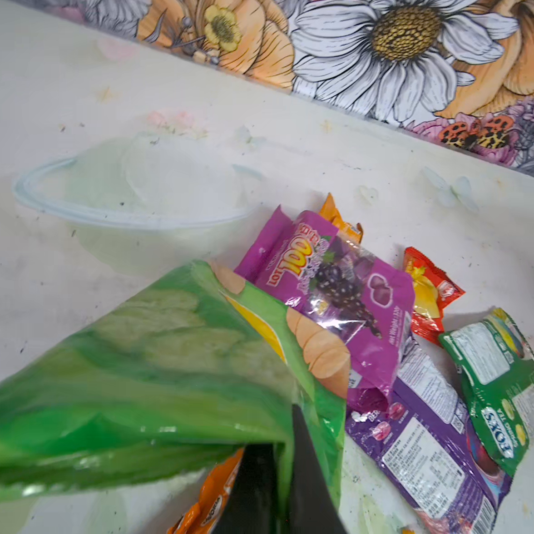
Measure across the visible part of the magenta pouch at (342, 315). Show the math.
Actual span ≈ 16.4 cm
Opposite edges: (247, 252), (400, 354)
Apparent span = √((400 − 247)² + (354 − 252)²) = 184 px
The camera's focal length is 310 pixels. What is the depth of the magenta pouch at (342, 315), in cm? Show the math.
Depth = focal length × actual span / apparent span = 310 × 16.4 / 184 = 27.6 cm
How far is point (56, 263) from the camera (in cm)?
28.2
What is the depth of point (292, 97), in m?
0.522
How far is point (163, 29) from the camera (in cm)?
48.3
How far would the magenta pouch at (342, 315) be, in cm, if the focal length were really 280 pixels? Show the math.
Depth = focal length × actual span / apparent span = 280 × 16.4 / 184 = 25.0 cm
